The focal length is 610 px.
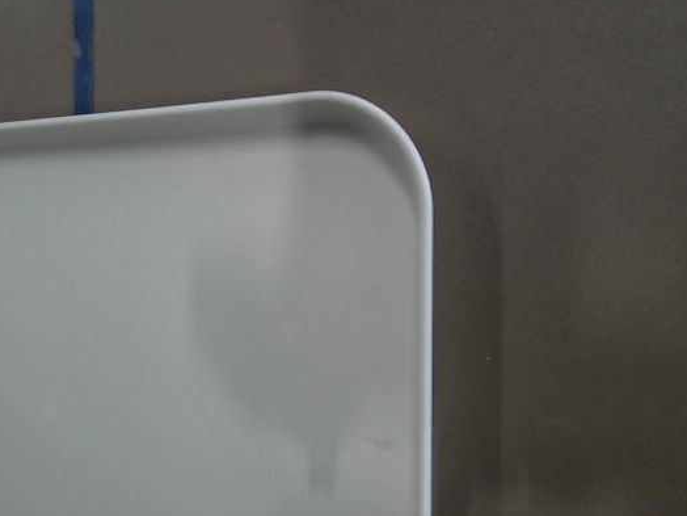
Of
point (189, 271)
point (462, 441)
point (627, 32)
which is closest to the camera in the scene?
point (627, 32)

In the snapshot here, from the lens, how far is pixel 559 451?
16.9cm

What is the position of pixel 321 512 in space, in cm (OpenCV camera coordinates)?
(-0.7, 8.1, 19.3)

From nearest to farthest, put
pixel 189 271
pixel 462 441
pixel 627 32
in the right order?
1. pixel 627 32
2. pixel 462 441
3. pixel 189 271

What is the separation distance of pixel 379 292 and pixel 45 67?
161mm

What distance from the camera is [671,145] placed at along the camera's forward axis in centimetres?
15.5

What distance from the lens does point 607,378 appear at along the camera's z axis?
0.163 meters

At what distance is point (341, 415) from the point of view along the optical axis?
189mm

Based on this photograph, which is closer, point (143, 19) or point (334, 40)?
point (334, 40)

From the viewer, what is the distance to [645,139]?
15.7 centimetres

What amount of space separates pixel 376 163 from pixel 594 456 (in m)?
0.101

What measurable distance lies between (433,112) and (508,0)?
36mm

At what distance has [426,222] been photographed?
0.553 feet

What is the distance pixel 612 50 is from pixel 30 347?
229mm

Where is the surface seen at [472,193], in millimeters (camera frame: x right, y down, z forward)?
(37, -18, 174)

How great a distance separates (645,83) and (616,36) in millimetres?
15

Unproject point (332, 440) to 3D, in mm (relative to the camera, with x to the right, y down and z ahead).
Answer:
(-4, 57, 191)

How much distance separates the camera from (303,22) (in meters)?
0.191

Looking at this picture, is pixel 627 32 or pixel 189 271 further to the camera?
pixel 189 271

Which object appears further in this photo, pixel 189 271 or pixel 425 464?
pixel 189 271

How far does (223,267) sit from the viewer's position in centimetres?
20.4

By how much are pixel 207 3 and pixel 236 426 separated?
14.3 cm

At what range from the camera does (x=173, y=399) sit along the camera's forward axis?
0.214m
